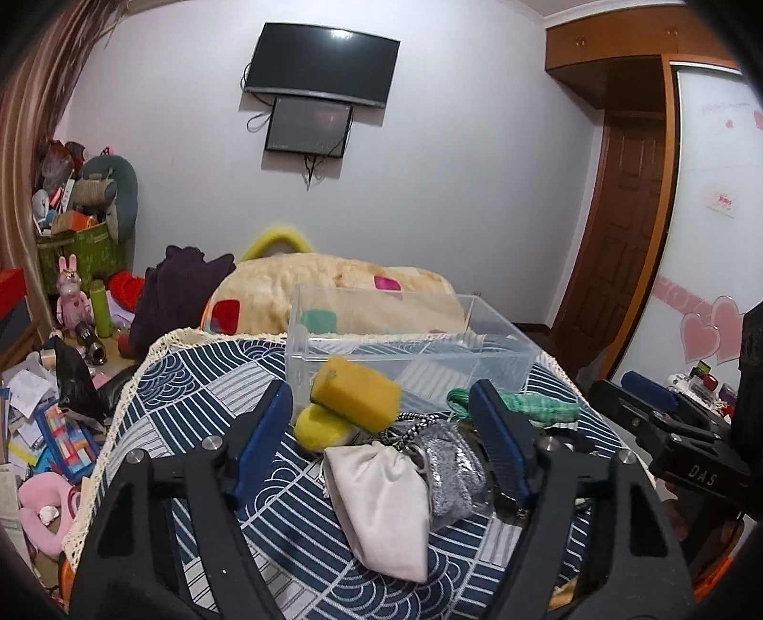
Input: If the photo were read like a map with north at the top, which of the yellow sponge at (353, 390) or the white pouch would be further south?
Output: The white pouch.
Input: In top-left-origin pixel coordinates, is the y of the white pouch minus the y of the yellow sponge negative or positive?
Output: Positive.
